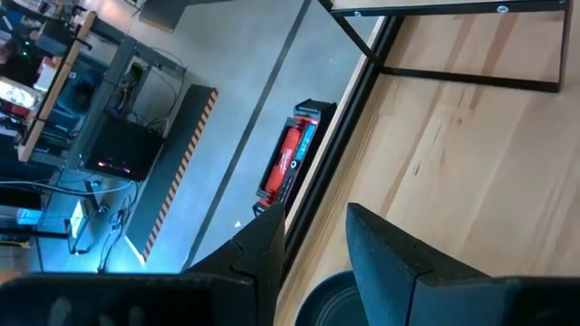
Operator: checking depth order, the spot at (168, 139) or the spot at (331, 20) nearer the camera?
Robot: Closer: the spot at (331, 20)
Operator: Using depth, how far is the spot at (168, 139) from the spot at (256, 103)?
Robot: Best guess: 3.6 feet.
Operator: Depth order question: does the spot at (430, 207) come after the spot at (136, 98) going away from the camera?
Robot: Nope
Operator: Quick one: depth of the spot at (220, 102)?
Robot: 7.7 feet.
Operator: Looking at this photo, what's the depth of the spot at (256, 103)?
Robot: Depth: 6.7 feet.
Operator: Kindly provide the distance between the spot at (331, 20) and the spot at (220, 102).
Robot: Best guess: 3.4 feet.
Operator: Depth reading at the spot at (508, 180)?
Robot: Around 1.0 feet.
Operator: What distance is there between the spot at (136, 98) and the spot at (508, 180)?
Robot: 10.5 feet
